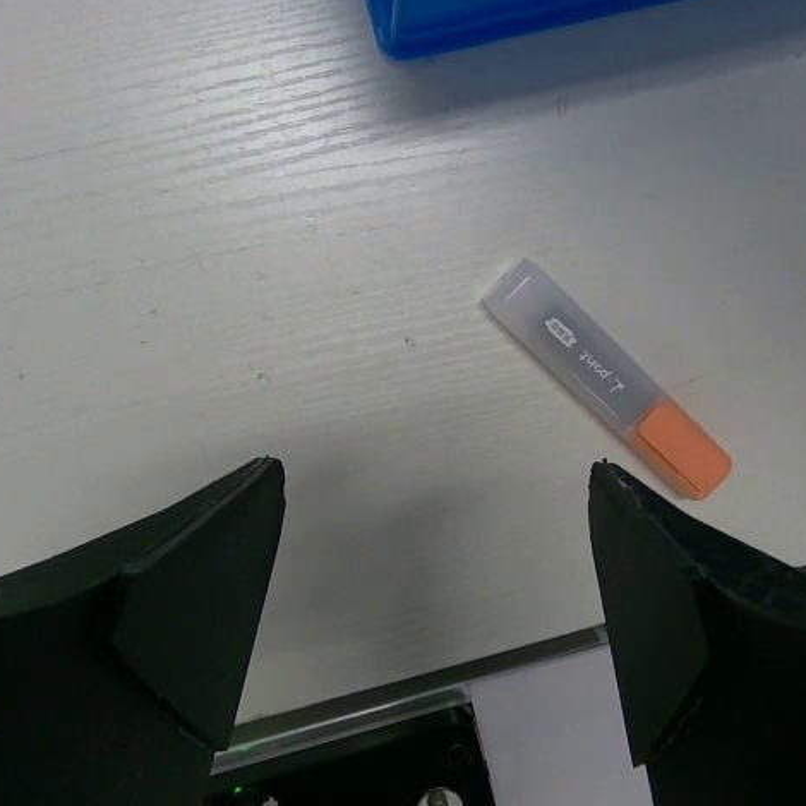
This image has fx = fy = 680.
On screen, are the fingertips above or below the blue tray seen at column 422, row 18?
below
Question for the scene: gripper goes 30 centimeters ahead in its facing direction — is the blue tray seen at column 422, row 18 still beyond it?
no
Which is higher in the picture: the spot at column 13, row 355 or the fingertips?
the spot at column 13, row 355
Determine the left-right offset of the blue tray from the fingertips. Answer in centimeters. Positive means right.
-0.6
